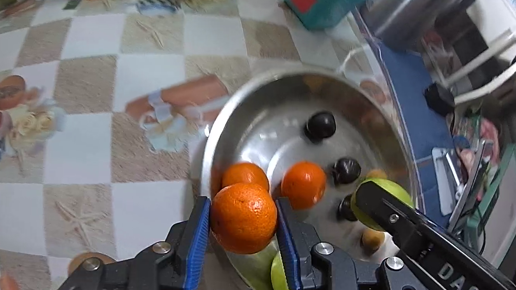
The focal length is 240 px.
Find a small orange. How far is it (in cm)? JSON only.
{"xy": [247, 172], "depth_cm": 17.3}
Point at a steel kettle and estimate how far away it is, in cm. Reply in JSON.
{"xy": [407, 16], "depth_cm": 29.9}
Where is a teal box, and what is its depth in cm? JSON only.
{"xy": [316, 4], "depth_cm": 25.3}
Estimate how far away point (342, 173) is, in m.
0.212
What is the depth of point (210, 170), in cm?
16.4
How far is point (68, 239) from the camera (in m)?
0.143
